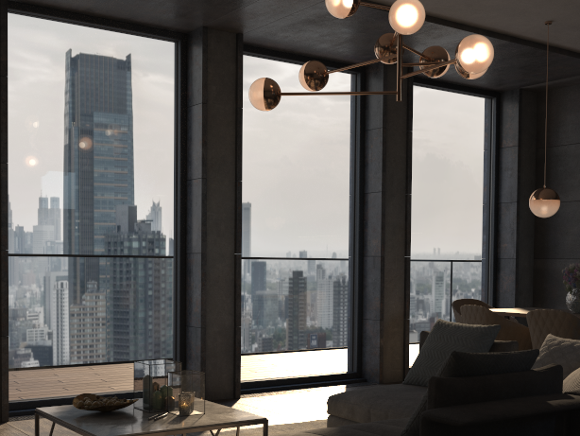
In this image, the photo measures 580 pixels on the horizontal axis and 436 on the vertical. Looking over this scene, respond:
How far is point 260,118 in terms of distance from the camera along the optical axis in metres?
7.44

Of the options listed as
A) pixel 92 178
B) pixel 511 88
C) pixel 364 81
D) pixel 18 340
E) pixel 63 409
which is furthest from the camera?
pixel 511 88

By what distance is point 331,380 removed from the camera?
305 inches

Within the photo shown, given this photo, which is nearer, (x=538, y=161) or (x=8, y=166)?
(x=8, y=166)

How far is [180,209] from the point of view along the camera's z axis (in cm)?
691

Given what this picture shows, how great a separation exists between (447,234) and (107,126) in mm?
3835

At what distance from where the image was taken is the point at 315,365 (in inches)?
303

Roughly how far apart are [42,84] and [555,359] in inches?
164

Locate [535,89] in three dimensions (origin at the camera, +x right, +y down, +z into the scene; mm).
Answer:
(2616, -1360, 9055)

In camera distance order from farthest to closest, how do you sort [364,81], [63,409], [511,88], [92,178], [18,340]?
[511,88], [364,81], [92,178], [18,340], [63,409]

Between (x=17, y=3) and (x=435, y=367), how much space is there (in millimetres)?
3958

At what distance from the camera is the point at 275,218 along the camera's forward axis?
749 cm

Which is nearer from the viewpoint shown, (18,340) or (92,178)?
(18,340)

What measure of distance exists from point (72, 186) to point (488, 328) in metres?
3.34

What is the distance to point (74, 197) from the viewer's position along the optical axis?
6.43 metres

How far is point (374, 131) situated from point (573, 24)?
200 cm

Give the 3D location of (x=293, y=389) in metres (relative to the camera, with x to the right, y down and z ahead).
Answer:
(0.03, 1.54, 7.39)

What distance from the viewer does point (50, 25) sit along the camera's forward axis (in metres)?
6.39

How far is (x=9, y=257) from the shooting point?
20.1 ft

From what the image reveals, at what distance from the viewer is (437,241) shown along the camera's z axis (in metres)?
8.66

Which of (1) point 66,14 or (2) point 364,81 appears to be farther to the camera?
(2) point 364,81

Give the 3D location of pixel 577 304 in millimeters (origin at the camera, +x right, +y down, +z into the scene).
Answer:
(2169, 649, 6251)

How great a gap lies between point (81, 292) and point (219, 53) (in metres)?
2.22
